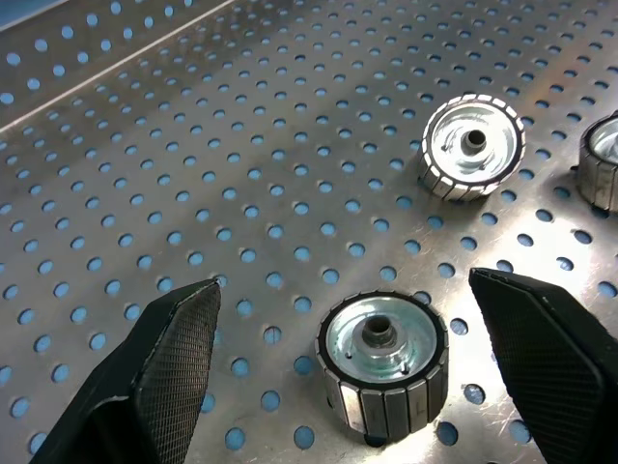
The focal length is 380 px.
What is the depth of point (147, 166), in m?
0.206
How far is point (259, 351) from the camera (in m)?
0.147
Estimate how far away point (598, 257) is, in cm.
15.5
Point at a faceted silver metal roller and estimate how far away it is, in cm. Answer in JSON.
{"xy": [382, 340], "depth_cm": 11.8}
